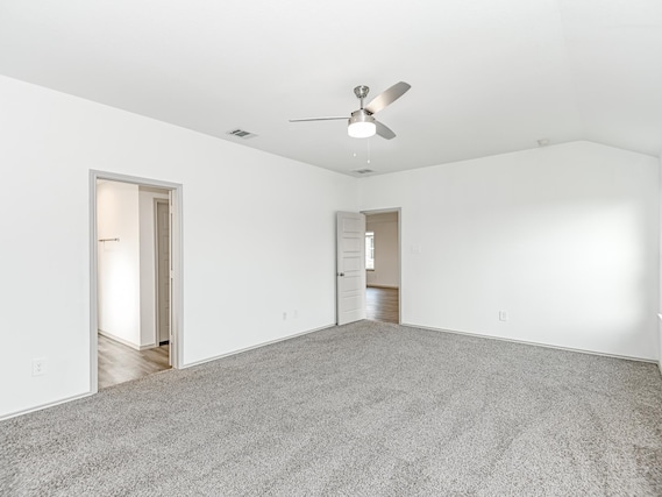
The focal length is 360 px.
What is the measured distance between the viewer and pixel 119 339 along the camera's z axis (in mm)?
5174

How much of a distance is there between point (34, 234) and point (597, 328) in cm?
599

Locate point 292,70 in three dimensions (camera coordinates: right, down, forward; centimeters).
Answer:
(-29, -133, 268)

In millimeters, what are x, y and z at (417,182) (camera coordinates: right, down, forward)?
(1431, -1104, 5969)

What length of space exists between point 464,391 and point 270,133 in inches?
134

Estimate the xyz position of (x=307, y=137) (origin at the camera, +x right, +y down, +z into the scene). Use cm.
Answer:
(-28, -133, 431)

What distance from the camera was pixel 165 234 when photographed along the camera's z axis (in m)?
5.21

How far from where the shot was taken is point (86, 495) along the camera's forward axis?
1.92m

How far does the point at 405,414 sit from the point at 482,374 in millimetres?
1356

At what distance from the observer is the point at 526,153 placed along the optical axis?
16.2 ft

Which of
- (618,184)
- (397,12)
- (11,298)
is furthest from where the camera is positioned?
(618,184)

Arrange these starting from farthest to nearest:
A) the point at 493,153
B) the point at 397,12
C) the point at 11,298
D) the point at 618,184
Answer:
1. the point at 493,153
2. the point at 618,184
3. the point at 11,298
4. the point at 397,12

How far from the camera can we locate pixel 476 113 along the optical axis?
3527 mm

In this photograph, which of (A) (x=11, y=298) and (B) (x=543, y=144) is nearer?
(A) (x=11, y=298)

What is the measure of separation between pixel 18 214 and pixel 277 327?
3177mm

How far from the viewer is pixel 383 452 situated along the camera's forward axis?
2.33m

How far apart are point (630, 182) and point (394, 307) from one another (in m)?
4.76

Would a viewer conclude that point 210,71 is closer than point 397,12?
No

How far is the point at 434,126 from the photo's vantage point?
12.8ft

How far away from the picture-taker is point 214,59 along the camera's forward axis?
254 centimetres

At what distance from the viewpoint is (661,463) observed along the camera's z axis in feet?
7.23

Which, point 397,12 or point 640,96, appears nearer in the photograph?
point 397,12

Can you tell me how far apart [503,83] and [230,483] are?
11.1ft
